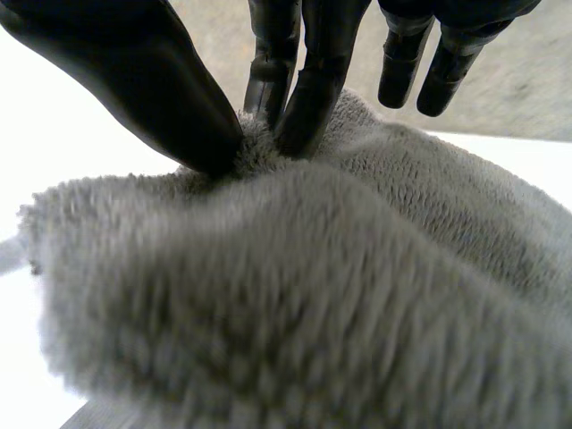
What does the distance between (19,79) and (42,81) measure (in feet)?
0.126

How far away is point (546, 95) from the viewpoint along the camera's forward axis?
52.6cm

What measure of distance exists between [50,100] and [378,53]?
2.070ft

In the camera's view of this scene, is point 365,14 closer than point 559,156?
No

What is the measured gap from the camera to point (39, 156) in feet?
1.914

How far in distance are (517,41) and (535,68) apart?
4.8cm

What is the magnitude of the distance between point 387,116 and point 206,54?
45.8 centimetres

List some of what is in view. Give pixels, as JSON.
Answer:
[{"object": "towel", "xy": [314, 295]}]

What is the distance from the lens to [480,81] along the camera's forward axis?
56.4 centimetres

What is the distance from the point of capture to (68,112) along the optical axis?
71.2 centimetres

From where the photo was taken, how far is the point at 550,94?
52.3 centimetres

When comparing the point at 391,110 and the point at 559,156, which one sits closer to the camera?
the point at 559,156

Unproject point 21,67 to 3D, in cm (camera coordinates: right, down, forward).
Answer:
(-47.3, -26.1, 63.2)

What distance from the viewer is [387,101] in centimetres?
18.9

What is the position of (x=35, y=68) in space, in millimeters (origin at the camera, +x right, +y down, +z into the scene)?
(-462, -268, 651)

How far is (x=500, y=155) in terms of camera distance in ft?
1.608

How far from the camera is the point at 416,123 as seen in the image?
642 mm

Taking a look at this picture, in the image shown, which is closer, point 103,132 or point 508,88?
point 508,88
